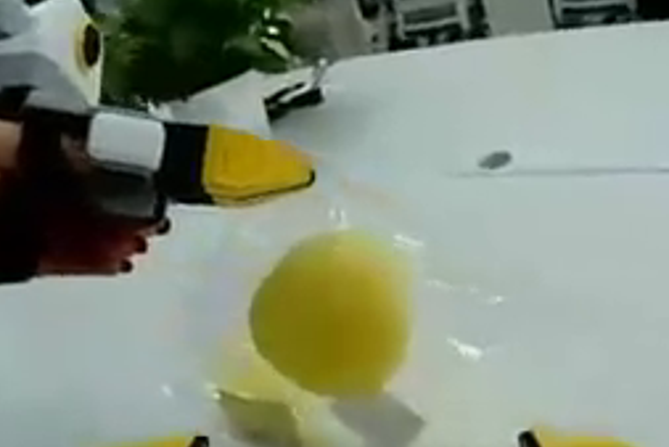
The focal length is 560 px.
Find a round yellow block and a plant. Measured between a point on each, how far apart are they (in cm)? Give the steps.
Round yellow block: at (334, 308), depth ~ 24.6 cm
Plant: at (191, 30), depth ~ 75.4 cm
Gap in the image plane ~ 37.0 cm
Depth gap = 75.4 - 24.6 = 50.8 cm
Total distance = sqrt(gap in the image plane**2 + depth gap**2) = sqrt(37.0**2 + 50.8**2) = 62.8 cm
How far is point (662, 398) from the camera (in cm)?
26.8
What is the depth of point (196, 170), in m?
0.23
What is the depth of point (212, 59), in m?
0.78
